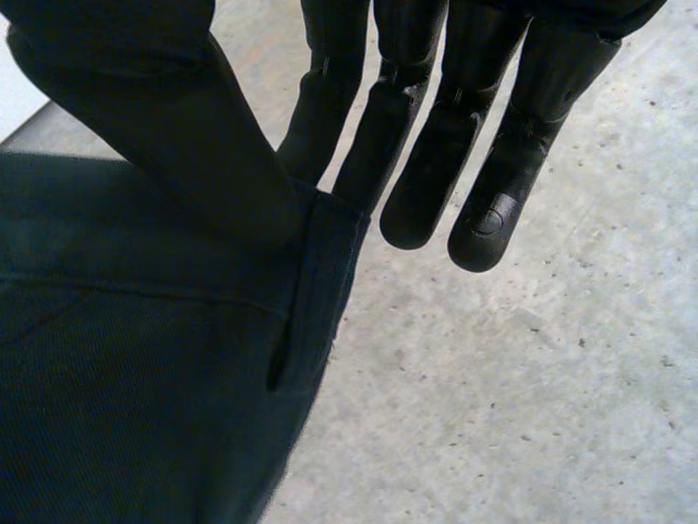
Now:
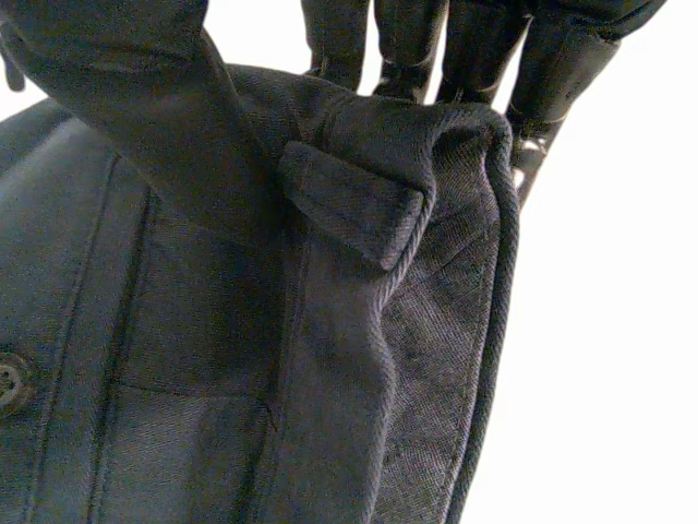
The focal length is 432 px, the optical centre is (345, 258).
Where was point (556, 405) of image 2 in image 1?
[461, 463]
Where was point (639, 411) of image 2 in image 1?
[534, 447]
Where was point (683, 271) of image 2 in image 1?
[532, 305]
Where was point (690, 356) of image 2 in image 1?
[560, 382]
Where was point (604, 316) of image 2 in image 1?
[481, 361]
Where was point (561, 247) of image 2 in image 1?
[427, 304]
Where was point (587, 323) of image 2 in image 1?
[468, 372]
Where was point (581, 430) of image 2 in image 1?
[490, 483]
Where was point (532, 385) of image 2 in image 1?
[434, 449]
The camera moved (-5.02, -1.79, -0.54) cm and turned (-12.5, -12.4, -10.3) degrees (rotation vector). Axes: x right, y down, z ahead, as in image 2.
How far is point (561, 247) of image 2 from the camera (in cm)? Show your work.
Match in image 1: (427, 304)
Lens distortion: small
Corrected for the turn = (427, 304) rotated by (12.5, 12.4, 10.3) degrees = (527, 233)
Disparity in x = 527 - 561 = -34 px
Pixels from centre = 527 - 345 = 182 px
Depth = (focal length × move right - pixels from centre × move ahead) / disparity = (432 × (-5.02) - 182 × (-0.54)) / (-34) = (-2168.64 - (-98.28)) / (-34) = -2070.36 / (-34) = 60.9 cm
